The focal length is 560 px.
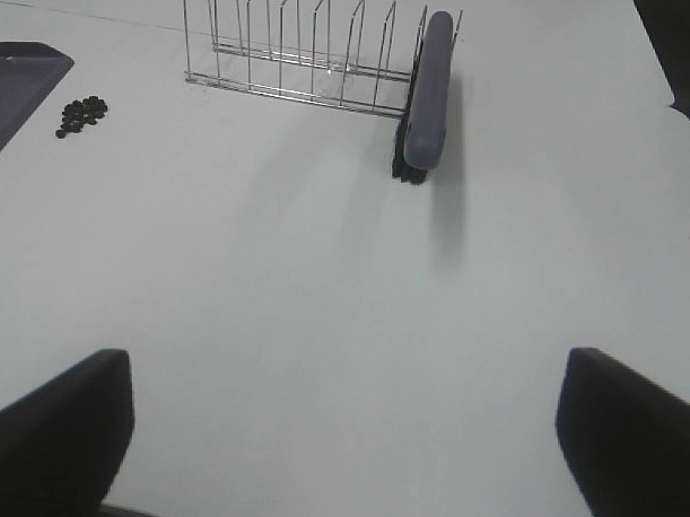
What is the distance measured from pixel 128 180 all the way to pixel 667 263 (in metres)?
0.500

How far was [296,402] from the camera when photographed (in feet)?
1.291

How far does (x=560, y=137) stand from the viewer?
636 millimetres

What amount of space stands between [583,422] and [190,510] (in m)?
0.293

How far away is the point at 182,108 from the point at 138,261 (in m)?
0.225

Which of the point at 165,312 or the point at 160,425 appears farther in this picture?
the point at 165,312

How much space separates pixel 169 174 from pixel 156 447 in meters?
0.272

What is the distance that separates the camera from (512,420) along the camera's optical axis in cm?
39.7

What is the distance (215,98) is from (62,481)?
59.4cm

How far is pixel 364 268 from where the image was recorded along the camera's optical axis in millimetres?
481

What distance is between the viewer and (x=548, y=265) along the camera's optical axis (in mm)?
500

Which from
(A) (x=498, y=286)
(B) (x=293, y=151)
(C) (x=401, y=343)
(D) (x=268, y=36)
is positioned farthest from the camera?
(D) (x=268, y=36)

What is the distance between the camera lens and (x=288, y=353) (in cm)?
41.8

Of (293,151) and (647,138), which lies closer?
(293,151)

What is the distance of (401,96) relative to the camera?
26.46 inches

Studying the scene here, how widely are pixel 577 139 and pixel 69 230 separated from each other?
0.530 metres

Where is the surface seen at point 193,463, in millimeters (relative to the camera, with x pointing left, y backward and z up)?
(95, -361, -128)

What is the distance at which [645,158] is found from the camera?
0.619 metres

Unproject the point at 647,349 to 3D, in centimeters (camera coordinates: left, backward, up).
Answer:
(-23.6, -44.7, -7.1)

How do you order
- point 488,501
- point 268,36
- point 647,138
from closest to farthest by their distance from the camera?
point 488,501 < point 647,138 < point 268,36

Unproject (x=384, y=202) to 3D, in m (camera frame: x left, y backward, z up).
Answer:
(-0.038, -0.540, 0.054)

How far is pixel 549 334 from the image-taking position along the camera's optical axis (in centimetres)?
44.9

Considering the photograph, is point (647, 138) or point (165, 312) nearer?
point (165, 312)
